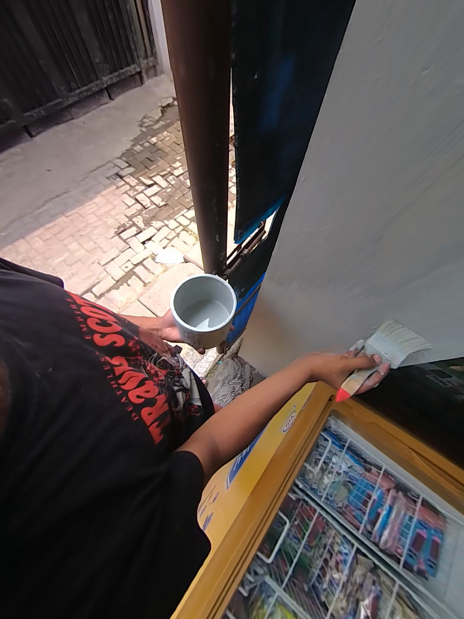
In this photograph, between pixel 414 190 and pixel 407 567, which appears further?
pixel 407 567

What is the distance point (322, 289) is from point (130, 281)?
1.953m

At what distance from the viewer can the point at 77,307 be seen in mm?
275

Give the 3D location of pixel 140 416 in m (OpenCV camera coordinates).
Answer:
(-0.109, 0.128, 0.252)

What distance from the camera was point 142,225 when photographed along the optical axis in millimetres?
2233

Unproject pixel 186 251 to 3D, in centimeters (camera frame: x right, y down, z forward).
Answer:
(-45.2, -57.6, 211.0)

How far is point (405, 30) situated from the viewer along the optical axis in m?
0.150

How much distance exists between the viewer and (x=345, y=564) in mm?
594

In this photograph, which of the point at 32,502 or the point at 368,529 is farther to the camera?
the point at 368,529

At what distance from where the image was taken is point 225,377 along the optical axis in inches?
54.88

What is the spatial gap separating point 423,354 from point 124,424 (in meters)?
0.462

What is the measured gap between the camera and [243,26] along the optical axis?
18.0 centimetres

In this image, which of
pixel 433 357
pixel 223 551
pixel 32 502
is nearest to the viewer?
pixel 32 502

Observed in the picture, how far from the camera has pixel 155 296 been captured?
1.920m

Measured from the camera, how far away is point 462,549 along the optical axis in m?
0.573

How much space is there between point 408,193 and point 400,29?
122 mm

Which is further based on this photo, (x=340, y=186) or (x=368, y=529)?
(x=368, y=529)

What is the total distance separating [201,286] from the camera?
0.469 metres

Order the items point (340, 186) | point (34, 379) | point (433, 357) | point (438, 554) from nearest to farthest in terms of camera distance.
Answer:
point (34, 379)
point (340, 186)
point (433, 357)
point (438, 554)

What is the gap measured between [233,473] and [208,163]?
966 millimetres

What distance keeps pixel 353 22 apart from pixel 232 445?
0.494m

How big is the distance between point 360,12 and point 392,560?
1.062 m

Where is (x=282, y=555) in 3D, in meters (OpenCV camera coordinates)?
(0.149, 0.729, 0.625)
